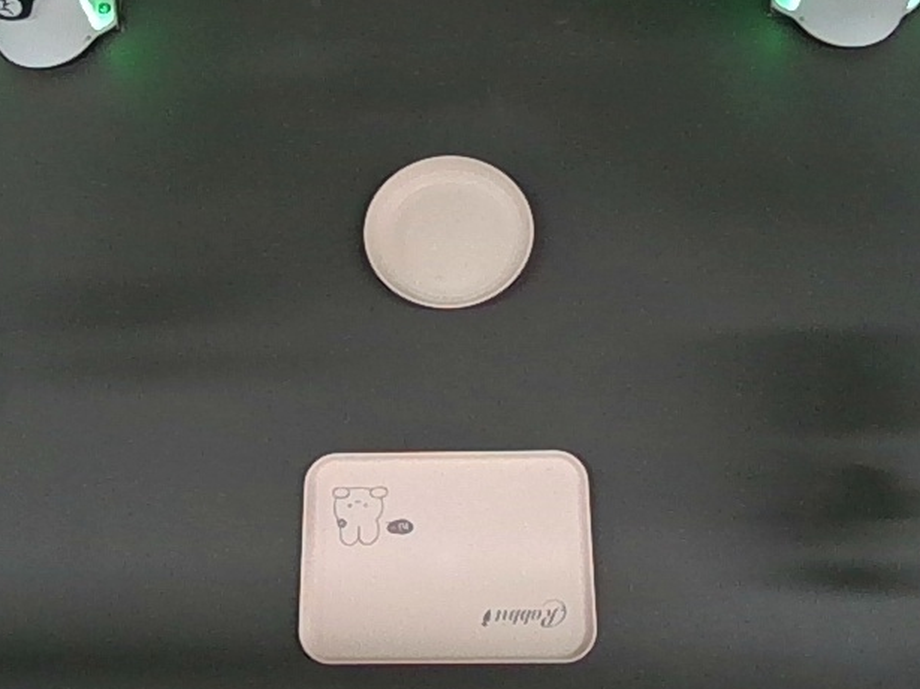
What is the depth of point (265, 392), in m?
1.103
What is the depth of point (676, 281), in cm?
112.5
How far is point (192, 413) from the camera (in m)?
1.097
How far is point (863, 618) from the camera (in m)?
0.985
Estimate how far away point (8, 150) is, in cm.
122.3
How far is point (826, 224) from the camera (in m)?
1.140
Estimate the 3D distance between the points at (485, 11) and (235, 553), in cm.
74.5
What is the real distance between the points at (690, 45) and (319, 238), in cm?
53.3
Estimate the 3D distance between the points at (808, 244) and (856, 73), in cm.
25.0
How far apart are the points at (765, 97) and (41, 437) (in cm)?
94.9
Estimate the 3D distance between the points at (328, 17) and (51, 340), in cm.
53.6
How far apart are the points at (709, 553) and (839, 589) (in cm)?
13.3
